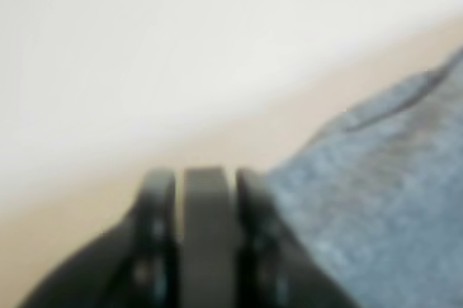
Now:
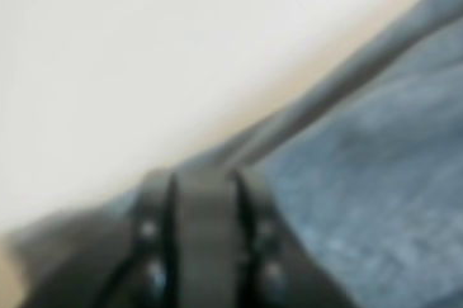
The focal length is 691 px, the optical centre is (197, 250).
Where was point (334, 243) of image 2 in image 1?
out of view
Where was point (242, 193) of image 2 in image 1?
on the gripper
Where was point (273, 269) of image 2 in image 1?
on the gripper
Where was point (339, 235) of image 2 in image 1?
out of view
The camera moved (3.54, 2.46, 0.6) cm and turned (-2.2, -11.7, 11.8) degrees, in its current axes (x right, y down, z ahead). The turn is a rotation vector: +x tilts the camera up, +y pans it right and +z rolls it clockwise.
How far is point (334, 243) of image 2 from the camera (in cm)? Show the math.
In image 1: out of view, so can't triangulate
Depth ≈ 17.1 cm
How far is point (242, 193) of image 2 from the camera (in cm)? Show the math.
In image 1: it moves with the camera, so can't triangulate
Depth ≈ 11.3 cm
